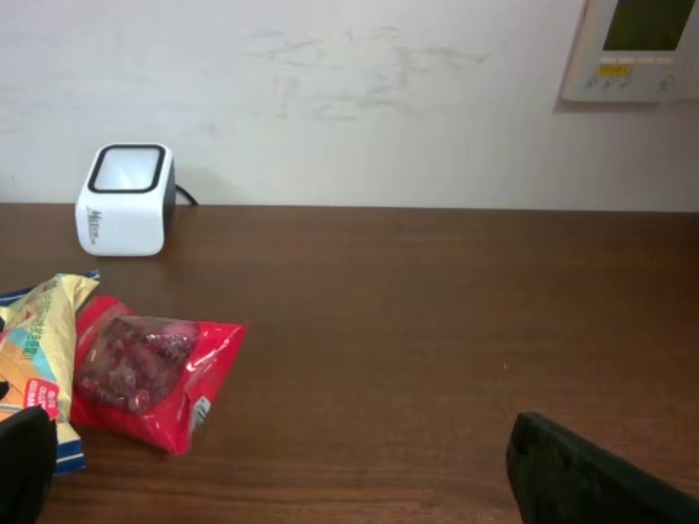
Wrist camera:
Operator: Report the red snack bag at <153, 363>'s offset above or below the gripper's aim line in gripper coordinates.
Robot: down: 112 millimeters
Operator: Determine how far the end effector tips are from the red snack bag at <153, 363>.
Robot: 221 millimeters
